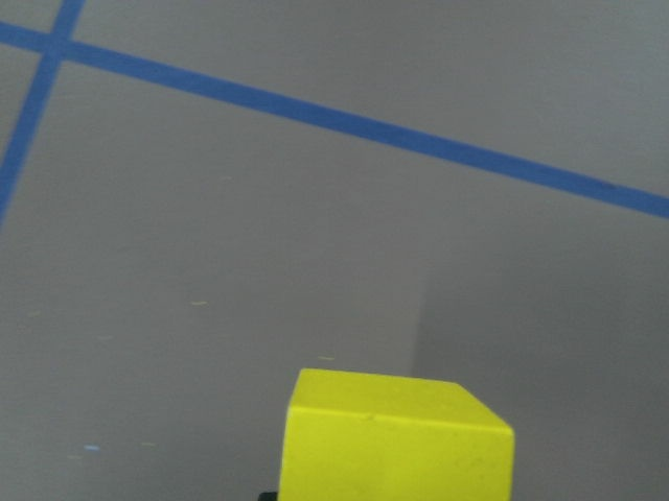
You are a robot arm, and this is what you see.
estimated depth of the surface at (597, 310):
25.5 cm
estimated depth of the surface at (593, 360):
25.3 cm
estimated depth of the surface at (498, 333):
25.1 cm
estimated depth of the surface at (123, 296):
24.0 cm
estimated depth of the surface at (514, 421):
24.8 cm
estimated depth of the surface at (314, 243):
24.8 cm
